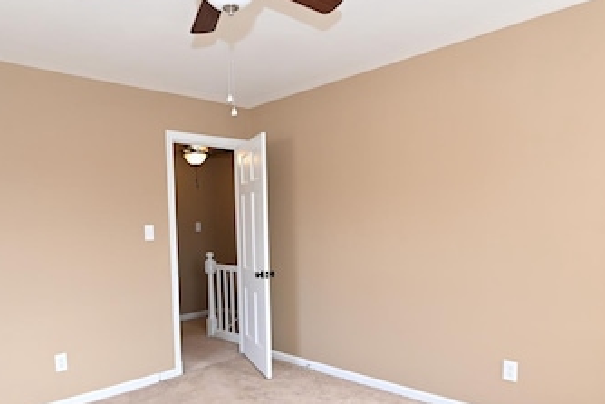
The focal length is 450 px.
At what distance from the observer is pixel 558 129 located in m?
2.79

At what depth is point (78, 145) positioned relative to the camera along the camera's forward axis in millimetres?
3252

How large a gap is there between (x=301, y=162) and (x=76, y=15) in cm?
211

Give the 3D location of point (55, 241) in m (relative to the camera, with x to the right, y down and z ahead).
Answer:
(-1.79, 0.29, 3.08)

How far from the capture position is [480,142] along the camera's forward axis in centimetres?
306

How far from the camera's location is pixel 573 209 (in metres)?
2.72

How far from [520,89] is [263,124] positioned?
2245 mm

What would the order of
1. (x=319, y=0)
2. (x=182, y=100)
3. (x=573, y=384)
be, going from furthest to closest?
(x=182, y=100) → (x=573, y=384) → (x=319, y=0)

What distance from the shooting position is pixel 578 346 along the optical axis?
2.66m

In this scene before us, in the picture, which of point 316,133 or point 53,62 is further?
point 316,133

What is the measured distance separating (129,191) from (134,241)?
0.41m

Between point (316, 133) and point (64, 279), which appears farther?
point (316, 133)

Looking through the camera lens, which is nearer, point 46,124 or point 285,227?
point 46,124

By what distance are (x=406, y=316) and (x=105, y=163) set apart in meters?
2.53

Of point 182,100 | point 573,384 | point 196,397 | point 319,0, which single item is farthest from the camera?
point 182,100

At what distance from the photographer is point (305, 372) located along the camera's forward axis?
12.6 feet

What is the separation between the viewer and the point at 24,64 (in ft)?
9.93

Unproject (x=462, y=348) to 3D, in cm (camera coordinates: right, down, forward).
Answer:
(105, 100, 306)

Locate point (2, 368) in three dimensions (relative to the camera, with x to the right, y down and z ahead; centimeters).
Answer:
(-202, 112, 274)

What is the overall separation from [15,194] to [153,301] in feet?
4.33

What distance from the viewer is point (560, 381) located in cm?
270

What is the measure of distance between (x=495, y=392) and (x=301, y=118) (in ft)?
8.44

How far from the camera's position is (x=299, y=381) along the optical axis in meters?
3.61
